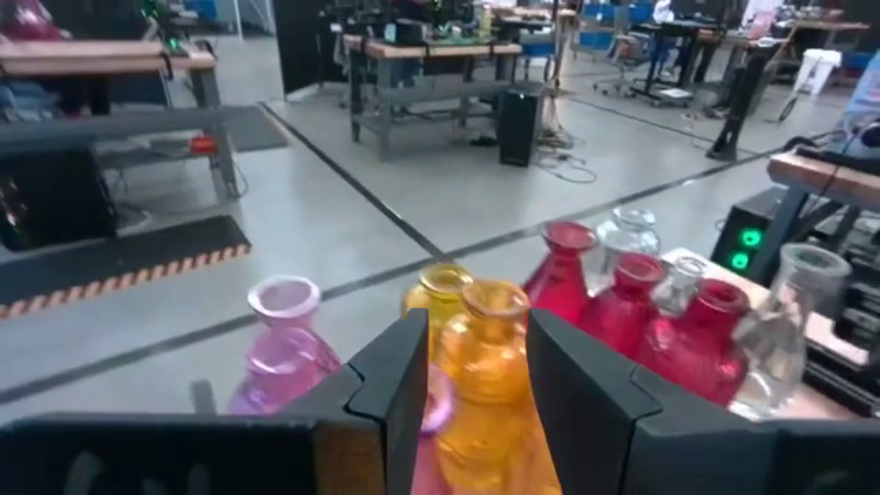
Are the gripper fingertips closer than 22 centimeters to the pink vase at [292, 358]? Reply YES or NO.
YES
In the left-right direction, how far is the yellow vase at [484, 365] from the fingers? (in cm)
right: 1.2 centimeters
Determine the vertical component, in the gripper camera image, of the yellow vase at [484, 365]'s offset from the gripper's pointing line. (in cm)
down: 8.2 centimeters
